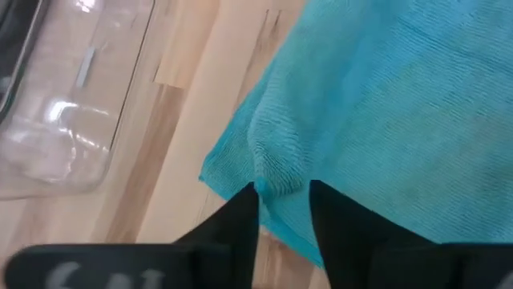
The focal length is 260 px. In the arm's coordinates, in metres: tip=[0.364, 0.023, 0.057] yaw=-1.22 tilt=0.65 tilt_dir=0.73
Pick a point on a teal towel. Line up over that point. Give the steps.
Teal towel: at (277, 164)
Where the gripper would land: (297, 198)
Offset right in the image ≈ -0.006 m
Offset up in the image ≈ 0.016 m
Image right, in the arm's axes = (cos(yaw), sin(yaw)) = (cos(-1.22), sin(-1.22)) = (0.344, -0.939)
Image up, in the arm's axes = (-sin(yaw), cos(yaw)) = (0.939, 0.344)
Move = offset right × image right + offset up × image up = -0.006 × (0.344, -0.939) + 0.016 × (0.939, 0.344) = (0.013, 0.011) m
Goal = tip + move = (0.364, 0.023) + (0.013, 0.011) = (0.377, 0.034) m
Length of the move = √(0.013² + 0.011²) = 0.017 m
Lined up before moving (within 0.02 m)? 0.017 < 0.02, so yes
